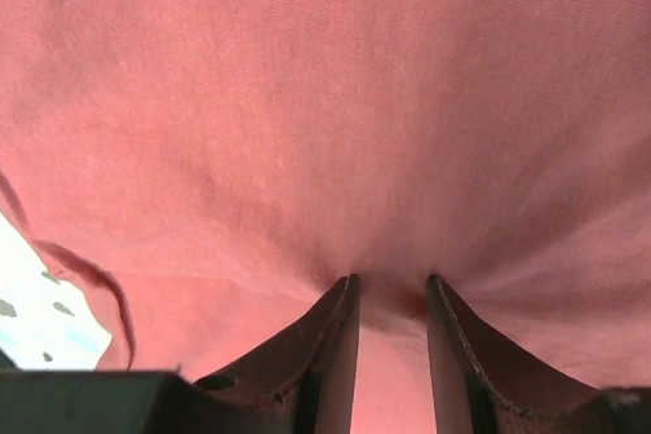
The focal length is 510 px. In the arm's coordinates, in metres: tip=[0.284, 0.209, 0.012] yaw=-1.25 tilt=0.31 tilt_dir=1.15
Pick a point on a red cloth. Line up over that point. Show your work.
Red cloth: at (237, 107)
Where the gripper would land: (392, 280)
Gap right in the image ≈ -0.040 m
Gap up in the image ≈ 0.051 m
Image right, in the arm's axes = (cos(yaw), sin(yaw)) = (cos(-1.25), sin(-1.25)) = (0.315, -0.949)
Image up, in the arm's axes = (-sin(yaw), cos(yaw)) = (0.949, 0.315)
Move = gap right × image right + gap up × image up = -0.040 × (0.315, -0.949) + 0.051 × (0.949, 0.315) = (0.036, 0.054) m
Target = tip + move = (0.284, 0.209) + (0.036, 0.054) = (0.320, 0.263) m
Distance to move = √(0.036² + 0.054²) = 0.065 m
Lined up before moving (within 0.02 m)? 0.065 ≥ 0.02, so no
